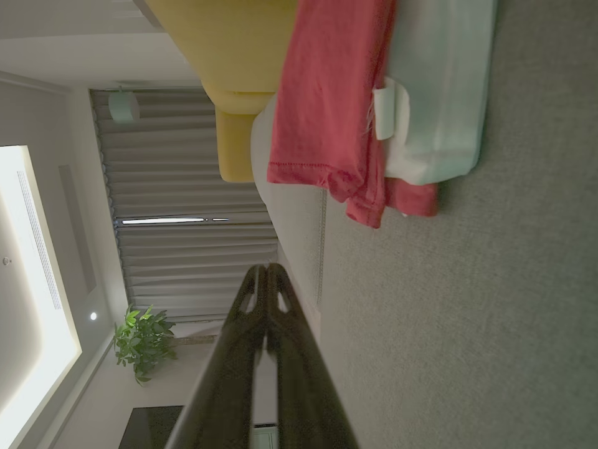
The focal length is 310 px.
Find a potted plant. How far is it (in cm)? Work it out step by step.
Pixel: (144, 342)
Edge pixels: (117, 363), (166, 320)
Apparent span = sqrt((166 - 117)^2 + (363 - 320)^2) = 65 px
Actual span ≈ 75.0 cm
Depth = focal length * actual span / apparent span = 310 * 75.0 / 65 = 357.7 cm
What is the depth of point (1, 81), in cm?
232.1
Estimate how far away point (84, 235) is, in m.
3.611
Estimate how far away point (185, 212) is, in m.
3.766
